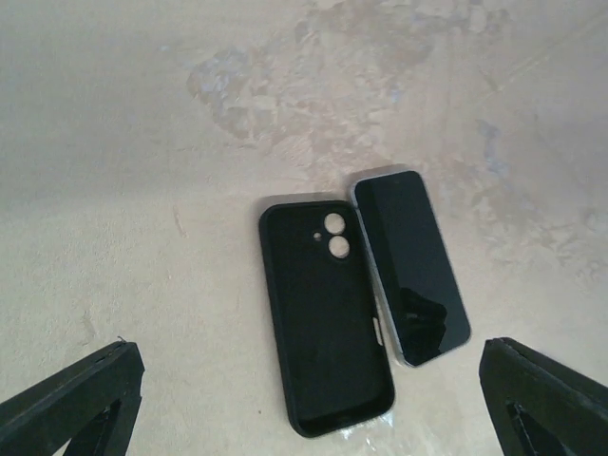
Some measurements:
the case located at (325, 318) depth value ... 255 millimeters
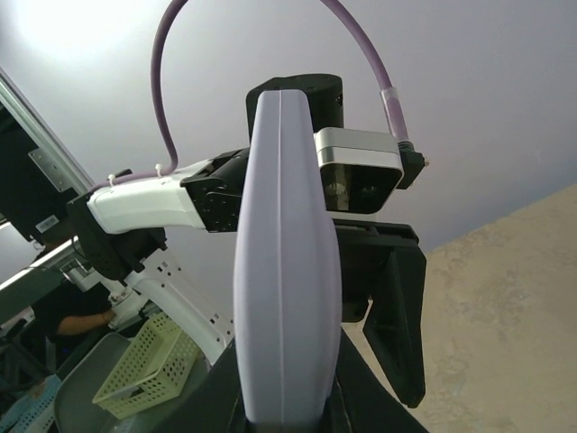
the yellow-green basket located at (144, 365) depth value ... 938 millimeters
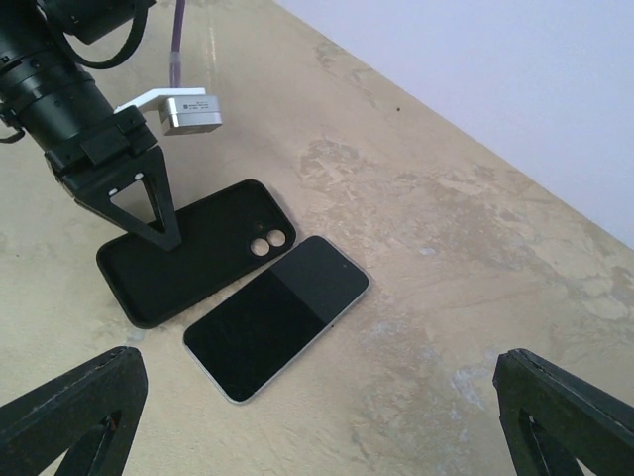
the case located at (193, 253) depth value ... 327 millimeters
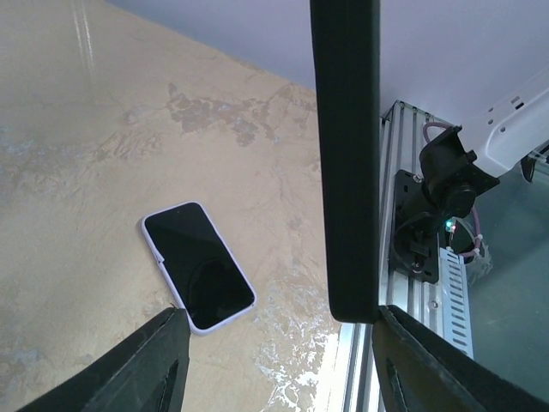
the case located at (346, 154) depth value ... 69 millimeters
